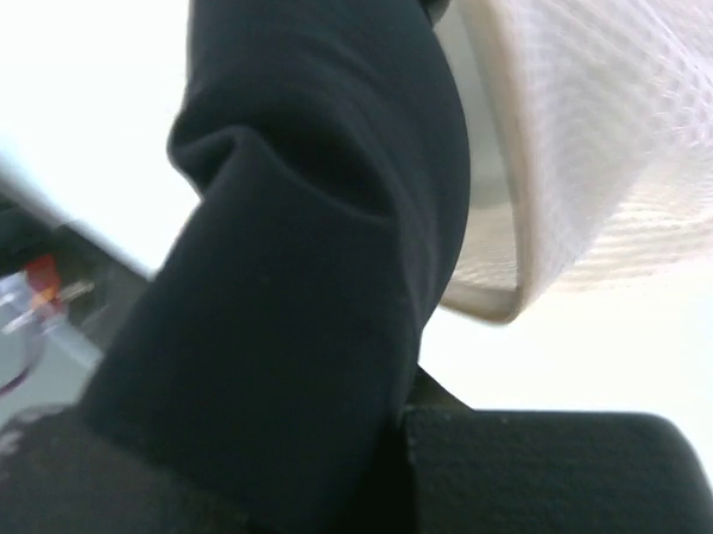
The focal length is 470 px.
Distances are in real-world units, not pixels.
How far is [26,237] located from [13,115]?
114 millimetres

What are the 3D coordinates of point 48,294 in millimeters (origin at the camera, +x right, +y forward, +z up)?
(-301, 448, -27)

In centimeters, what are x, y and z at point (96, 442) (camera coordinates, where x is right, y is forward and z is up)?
(-1.8, 3.3, -1.2)

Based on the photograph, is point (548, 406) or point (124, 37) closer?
point (548, 406)

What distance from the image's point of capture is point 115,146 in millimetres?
358

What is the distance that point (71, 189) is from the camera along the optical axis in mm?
402

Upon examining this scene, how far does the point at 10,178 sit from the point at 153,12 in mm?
260

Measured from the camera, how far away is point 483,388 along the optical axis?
0.871 feet

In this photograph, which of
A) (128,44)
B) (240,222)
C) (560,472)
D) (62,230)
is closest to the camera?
(560,472)

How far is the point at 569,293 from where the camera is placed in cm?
22.6

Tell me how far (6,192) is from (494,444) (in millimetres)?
547

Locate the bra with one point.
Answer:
[308, 216]

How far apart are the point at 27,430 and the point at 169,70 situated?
328mm

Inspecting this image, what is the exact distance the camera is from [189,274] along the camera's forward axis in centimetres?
6.0

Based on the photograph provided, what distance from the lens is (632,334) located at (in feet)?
0.720

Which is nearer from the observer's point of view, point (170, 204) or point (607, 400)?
point (607, 400)

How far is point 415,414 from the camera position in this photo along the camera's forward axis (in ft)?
0.112

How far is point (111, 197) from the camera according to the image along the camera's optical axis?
14.90 inches
